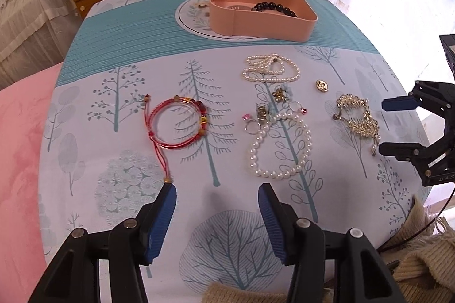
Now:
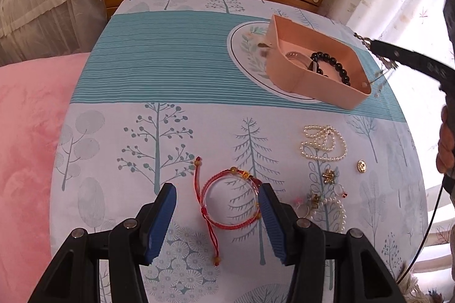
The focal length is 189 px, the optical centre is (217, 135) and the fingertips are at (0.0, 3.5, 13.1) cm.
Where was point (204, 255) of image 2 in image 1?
[156, 179]
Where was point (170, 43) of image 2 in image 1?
[129, 25]
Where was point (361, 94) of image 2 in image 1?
[305, 22]
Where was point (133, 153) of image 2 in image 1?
[99, 105]
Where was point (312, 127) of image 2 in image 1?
[256, 57]
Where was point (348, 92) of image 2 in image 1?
[290, 22]
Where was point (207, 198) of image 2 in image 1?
[154, 124]
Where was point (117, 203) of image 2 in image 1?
[86, 146]
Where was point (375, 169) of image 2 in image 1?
[343, 90]
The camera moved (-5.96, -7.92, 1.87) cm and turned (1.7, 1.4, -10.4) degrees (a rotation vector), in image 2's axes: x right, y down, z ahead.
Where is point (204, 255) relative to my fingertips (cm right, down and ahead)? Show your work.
Match in image 1: (156, 179)
Lens distortion: too large to triangulate
Depth by eye ≈ 15.4 cm
Right of the camera ≈ -1.3 cm
Down from the camera ≈ 11.5 cm
From the fingertips = (right, down, depth) - fingertips = (-1.3, 11.5, 15.4) - (0.0, 3.5, 13.1) = (-1.3, 8.0, 2.3) cm
Between the fingers? no
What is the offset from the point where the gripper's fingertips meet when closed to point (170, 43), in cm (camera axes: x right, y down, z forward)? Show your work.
Match in image 1: (129, 25)
Lens distortion: too large to triangulate
Depth by eye ≈ 26.6 cm
Right of the camera ≈ -7.5 cm
Down from the camera ≈ -14.6 cm
From the fingertips = (right, down, depth) - fingertips = (-7.5, -14.6, 26.6) - (0.0, 3.5, 13.1) = (-7.5, -18.1, 13.5) cm
Between the fingers? no
